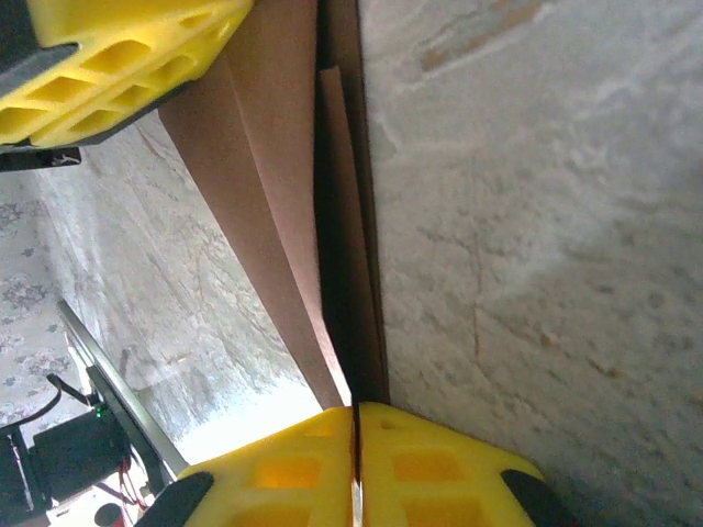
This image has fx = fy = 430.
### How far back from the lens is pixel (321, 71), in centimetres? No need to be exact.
7 centimetres

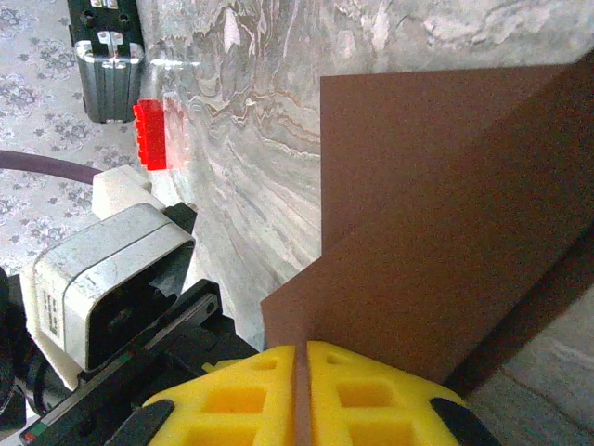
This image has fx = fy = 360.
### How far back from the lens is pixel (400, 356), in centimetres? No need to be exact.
8 centimetres

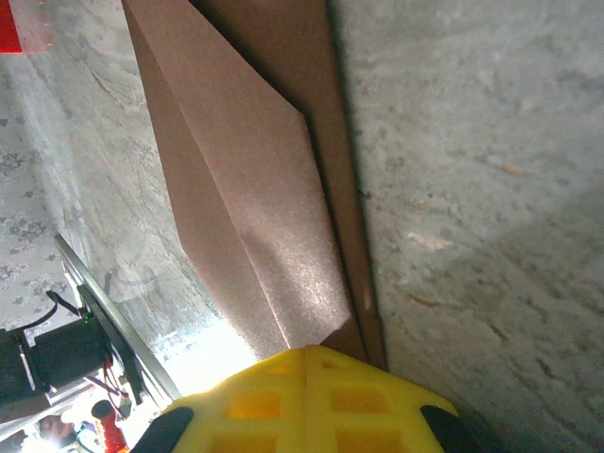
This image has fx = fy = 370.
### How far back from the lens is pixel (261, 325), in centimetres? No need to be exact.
11 centimetres

